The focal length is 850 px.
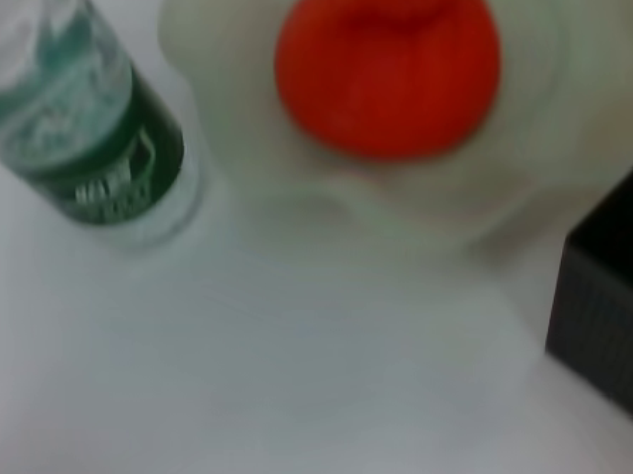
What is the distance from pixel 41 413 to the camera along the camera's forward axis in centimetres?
33.6

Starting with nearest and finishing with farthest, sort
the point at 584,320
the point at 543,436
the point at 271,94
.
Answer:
the point at 584,320 → the point at 543,436 → the point at 271,94

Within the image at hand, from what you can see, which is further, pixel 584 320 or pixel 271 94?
pixel 271 94

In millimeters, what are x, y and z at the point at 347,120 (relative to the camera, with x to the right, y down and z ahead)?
(11, -43, 315)

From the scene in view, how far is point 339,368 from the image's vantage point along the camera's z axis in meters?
0.321

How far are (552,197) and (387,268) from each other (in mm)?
69

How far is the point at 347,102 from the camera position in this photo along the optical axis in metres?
0.313

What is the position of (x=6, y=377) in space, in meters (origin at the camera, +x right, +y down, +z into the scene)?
(-0.125, 0.057, 0.346)

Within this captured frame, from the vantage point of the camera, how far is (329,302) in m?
0.332

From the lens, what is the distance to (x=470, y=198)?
33.6 centimetres

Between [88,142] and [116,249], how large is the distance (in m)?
0.087

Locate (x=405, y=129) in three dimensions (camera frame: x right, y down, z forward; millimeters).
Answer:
(33, -39, 314)

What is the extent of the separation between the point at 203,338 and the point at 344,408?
0.207 feet

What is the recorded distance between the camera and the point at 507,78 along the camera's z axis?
35.0 centimetres

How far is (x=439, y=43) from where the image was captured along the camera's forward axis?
0.306 m

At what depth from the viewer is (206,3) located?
0.345 meters

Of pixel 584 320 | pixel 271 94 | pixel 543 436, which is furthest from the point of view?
pixel 271 94

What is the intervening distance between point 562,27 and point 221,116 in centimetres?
14.5

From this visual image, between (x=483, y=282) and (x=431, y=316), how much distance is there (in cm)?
2.4

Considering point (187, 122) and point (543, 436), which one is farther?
point (187, 122)

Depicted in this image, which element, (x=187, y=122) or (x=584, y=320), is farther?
(x=187, y=122)

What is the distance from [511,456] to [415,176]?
11.2cm

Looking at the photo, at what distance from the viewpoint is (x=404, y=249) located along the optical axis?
0.335 m
